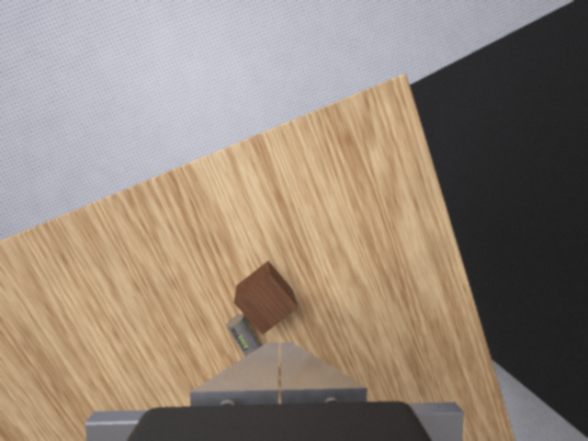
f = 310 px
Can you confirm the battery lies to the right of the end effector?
No.

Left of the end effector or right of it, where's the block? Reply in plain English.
That's left.

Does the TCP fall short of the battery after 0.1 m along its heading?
Yes.

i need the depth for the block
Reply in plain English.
It's about 0.290 m away.

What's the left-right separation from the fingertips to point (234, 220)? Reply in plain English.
Roughly 0.046 m left for point (234, 220).

